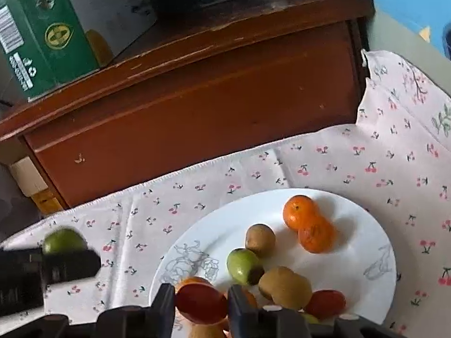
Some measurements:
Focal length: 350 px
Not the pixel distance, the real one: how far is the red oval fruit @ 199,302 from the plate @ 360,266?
About 17.5 cm
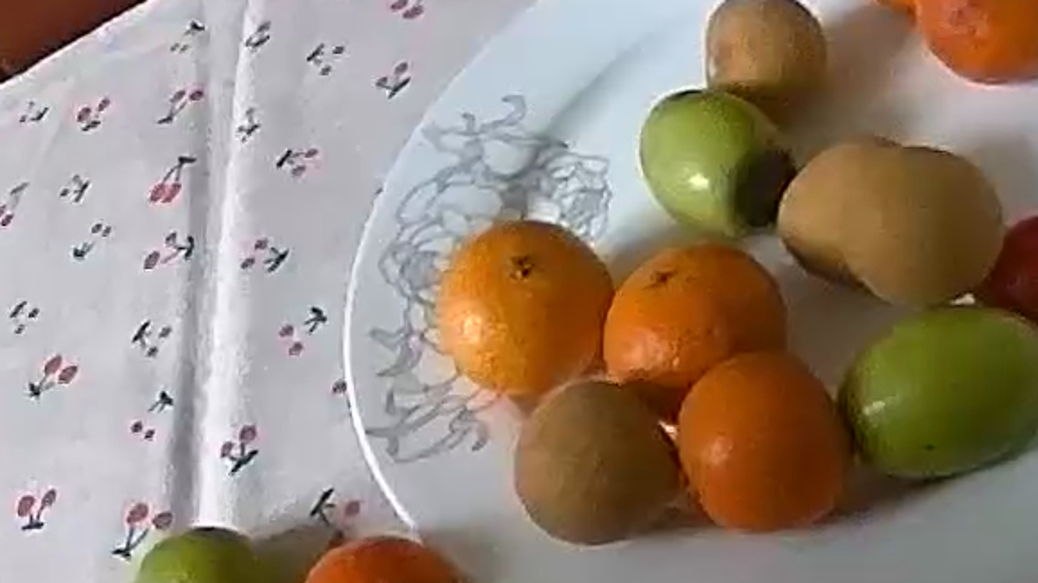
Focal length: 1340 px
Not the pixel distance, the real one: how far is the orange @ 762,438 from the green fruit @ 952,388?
About 3.1 cm
